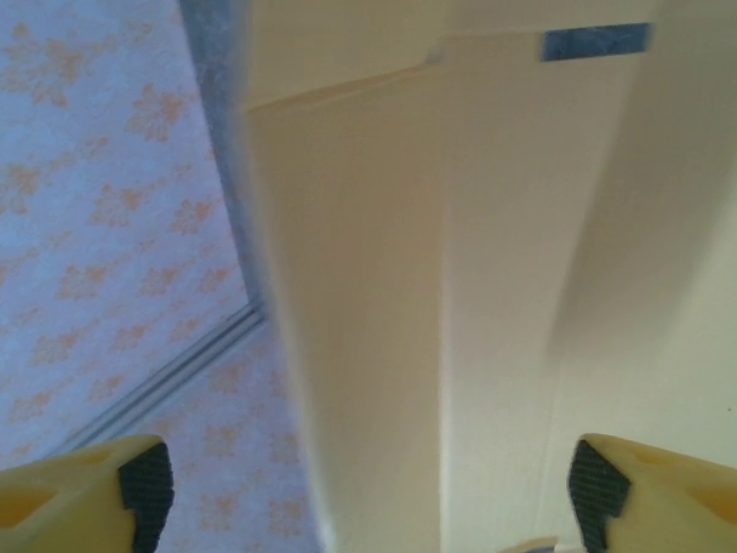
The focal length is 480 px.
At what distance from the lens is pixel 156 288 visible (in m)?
0.554

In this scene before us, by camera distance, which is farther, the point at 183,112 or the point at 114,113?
the point at 183,112

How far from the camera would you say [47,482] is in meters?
0.070

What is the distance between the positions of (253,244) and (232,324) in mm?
258

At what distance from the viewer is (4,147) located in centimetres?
32.0

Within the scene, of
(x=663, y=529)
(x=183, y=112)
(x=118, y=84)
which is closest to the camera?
(x=663, y=529)

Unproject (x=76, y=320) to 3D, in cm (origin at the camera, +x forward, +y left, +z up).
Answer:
(49.1, 30.5, -4.6)

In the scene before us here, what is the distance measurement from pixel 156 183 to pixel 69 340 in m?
0.206

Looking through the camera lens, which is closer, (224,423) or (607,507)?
(607,507)

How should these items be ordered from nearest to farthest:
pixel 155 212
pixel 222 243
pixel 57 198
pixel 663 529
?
pixel 663 529, pixel 57 198, pixel 155 212, pixel 222 243

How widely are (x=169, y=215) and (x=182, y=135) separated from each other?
9.6cm

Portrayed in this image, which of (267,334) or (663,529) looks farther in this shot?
(267,334)

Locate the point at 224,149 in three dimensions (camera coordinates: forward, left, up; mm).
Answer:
(425, 129, 114)

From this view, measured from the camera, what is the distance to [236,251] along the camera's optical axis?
601 millimetres

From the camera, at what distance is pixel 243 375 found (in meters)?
0.736

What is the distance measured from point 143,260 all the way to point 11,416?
0.757 ft

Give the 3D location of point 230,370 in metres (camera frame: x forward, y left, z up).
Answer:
(0.738, 0.215, -0.147)

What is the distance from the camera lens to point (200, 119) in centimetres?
41.9

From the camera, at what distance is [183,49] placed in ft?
1.183

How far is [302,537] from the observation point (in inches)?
24.94

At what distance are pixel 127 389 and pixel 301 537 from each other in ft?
1.036

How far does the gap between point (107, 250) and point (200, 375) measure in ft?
1.044

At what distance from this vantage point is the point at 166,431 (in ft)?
2.236
